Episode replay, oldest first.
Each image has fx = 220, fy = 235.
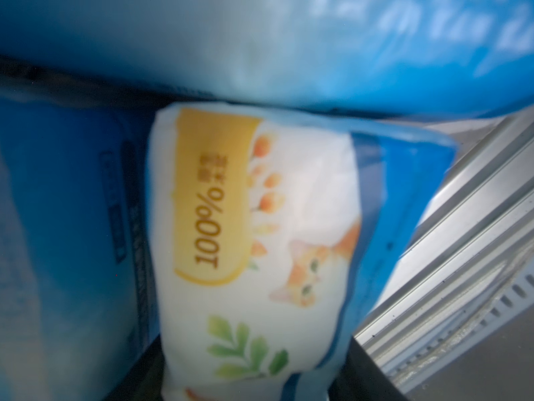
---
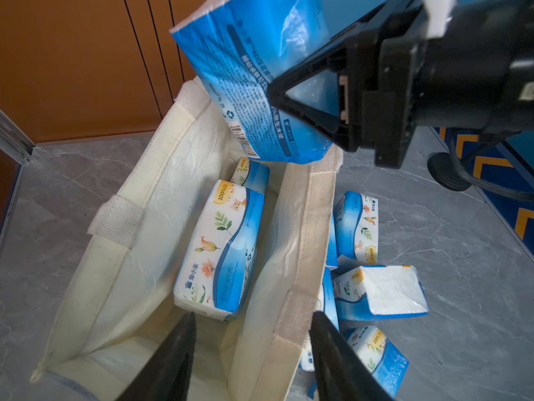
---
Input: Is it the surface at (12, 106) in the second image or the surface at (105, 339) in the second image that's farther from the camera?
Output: the surface at (12, 106) in the second image
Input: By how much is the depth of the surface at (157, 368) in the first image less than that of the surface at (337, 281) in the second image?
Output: 36.6 cm
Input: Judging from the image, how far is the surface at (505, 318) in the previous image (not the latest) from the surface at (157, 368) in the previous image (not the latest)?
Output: 25.8 cm
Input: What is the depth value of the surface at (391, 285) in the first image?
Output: 17.3 cm
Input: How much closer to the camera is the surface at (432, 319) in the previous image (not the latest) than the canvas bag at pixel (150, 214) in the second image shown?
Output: 3.4 cm
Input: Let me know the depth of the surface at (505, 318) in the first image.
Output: 19.0 cm
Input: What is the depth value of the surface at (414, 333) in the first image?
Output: 19.1 cm
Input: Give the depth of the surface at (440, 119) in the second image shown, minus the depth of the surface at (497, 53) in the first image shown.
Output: 8.3 cm
